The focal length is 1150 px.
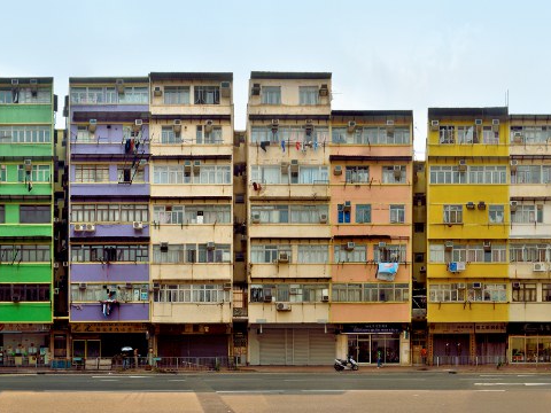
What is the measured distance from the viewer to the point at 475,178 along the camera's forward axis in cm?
7567

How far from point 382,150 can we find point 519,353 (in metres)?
16.2

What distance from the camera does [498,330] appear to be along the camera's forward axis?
76.3 meters

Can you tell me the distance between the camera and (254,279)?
247 feet

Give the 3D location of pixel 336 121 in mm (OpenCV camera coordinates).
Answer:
(4040, -5626, 75663)

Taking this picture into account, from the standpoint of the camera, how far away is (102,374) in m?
65.0

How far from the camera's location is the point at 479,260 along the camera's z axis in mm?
75602

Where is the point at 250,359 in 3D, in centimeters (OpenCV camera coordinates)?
(-163, 1011, 7589)

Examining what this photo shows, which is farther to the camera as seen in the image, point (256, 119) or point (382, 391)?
point (256, 119)

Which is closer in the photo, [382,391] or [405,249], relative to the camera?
[382,391]

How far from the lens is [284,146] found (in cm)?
7537

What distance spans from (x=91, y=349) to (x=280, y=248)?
46.8ft

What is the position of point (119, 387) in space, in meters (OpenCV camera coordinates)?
(-7.31, 8.50, 54.14)

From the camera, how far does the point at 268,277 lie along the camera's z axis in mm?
75192

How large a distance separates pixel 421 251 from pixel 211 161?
15.4m

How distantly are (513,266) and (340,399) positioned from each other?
1223 inches

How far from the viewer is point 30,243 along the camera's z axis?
246 ft

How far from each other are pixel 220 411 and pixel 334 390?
985cm

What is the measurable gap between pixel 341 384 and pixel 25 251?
1111 inches

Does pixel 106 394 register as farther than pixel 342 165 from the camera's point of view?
No

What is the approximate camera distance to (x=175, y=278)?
245 ft
